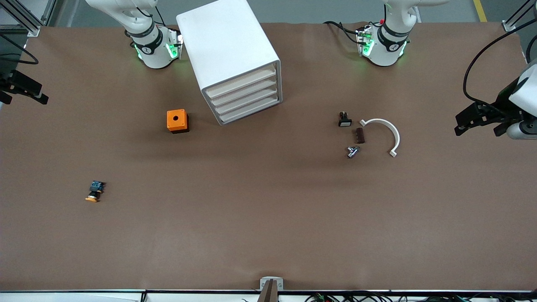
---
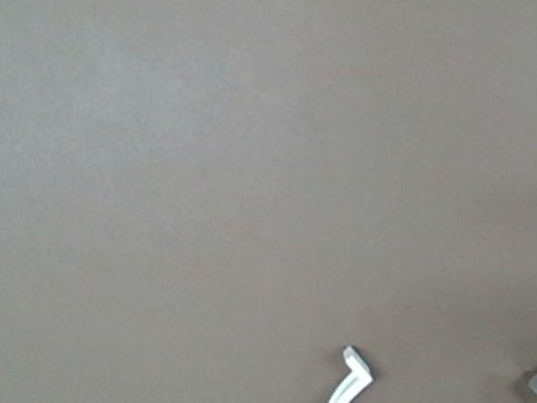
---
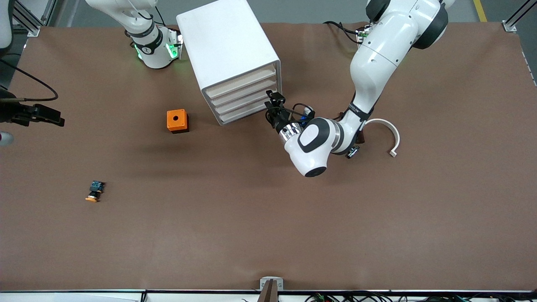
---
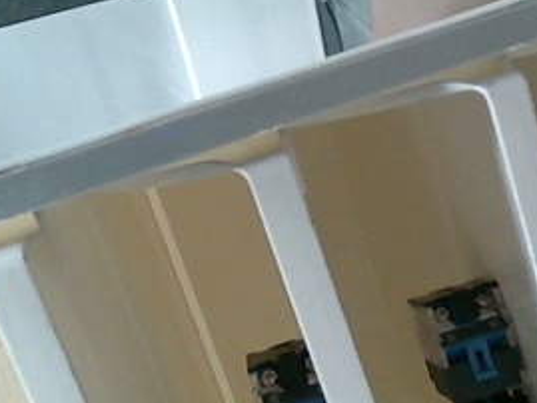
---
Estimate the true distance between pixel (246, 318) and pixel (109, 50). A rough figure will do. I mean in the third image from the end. 232 mm
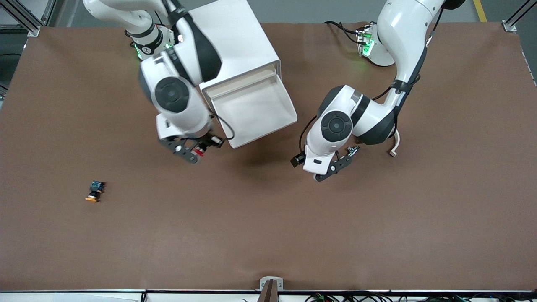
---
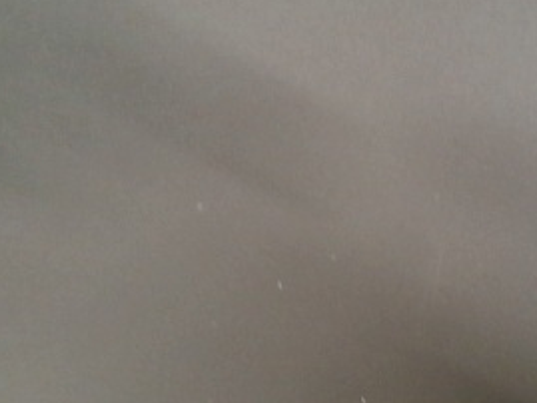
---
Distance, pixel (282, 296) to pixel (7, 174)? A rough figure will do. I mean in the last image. 113 mm
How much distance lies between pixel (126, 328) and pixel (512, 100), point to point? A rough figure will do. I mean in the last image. 173 mm
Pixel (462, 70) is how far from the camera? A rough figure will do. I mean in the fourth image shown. 203 mm
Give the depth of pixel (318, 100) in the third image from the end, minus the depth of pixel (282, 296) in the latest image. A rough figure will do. -108 mm
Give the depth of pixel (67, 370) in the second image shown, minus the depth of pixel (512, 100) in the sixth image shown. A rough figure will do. 371 mm
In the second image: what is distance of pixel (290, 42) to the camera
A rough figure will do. 591 mm
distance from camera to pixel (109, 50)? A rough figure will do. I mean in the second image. 609 mm
